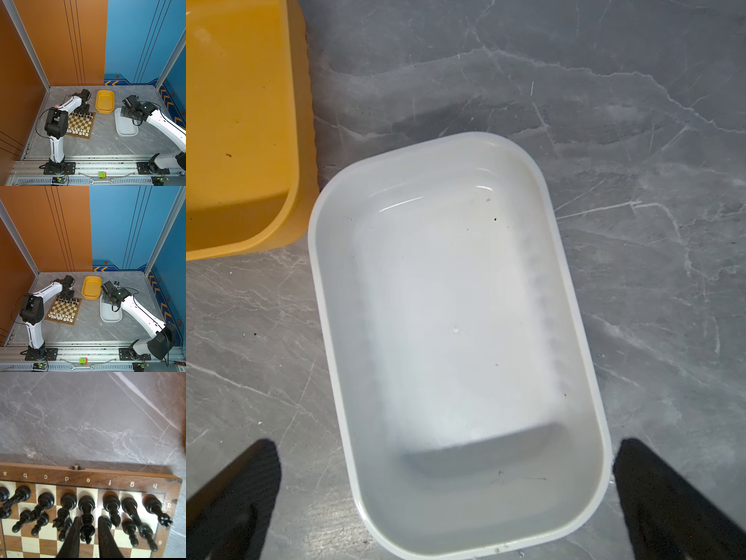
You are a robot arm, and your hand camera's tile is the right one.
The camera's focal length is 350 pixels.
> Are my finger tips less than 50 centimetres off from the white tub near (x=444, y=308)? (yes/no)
Yes
